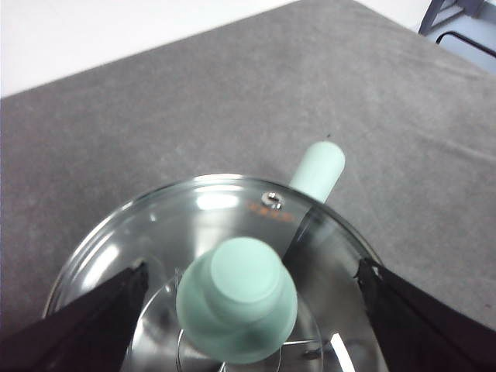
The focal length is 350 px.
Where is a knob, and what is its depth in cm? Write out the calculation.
Pixel: (236, 299)
Edges: (205, 253), (268, 356)
Span in pixels = √((268 − 205)² + (356 − 253)²) = 121 px
Actual span ≈ 4.5 cm
Depth = focal length × actual span / span in pixels = 350 × 4.5 / 121 = 13.0 cm
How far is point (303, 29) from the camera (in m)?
0.632
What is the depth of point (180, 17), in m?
0.537
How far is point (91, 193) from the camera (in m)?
0.359
